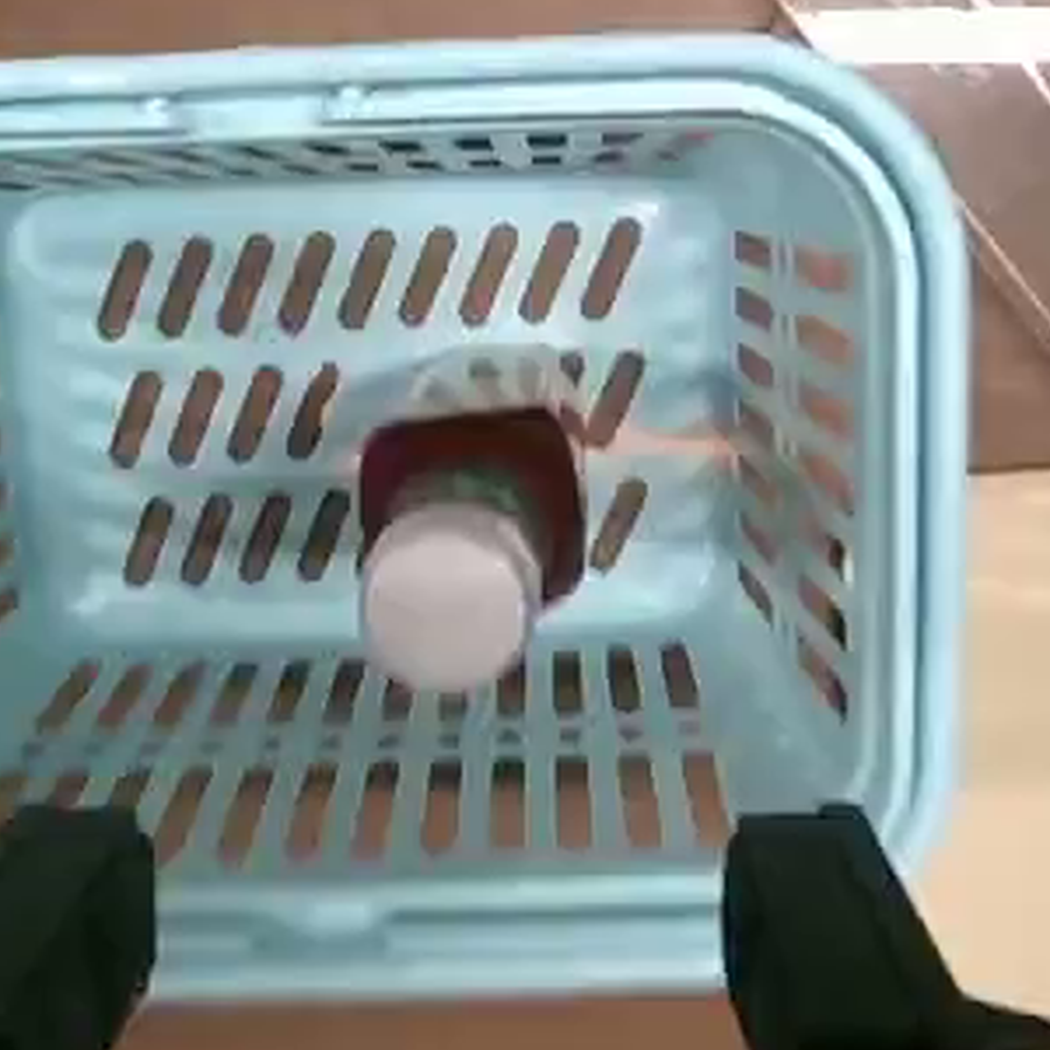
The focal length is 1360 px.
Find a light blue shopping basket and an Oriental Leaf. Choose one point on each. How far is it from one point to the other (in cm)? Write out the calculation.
Light blue shopping basket: at (904, 362), depth ≈ 31.4 cm
Oriental Leaf: at (456, 554), depth ≈ 29.7 cm
Offset in the image plane ≈ 11.1 cm
Depth offset = 31.4 − 29.7 = 1.7 cm
Distance = √(offset in the image plane² + depth offset²) = √(11.1² + 1.7²) = 11.2 cm
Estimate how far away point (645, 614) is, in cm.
50.4
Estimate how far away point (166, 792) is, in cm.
40.5
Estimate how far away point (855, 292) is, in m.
0.33
